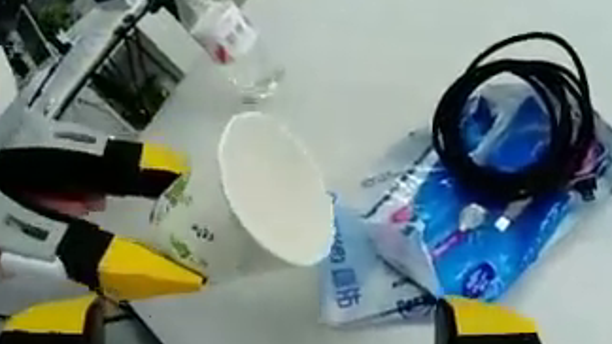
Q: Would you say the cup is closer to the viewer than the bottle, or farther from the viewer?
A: Closer
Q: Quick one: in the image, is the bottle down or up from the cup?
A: Up
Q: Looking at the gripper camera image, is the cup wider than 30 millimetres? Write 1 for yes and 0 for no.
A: 1
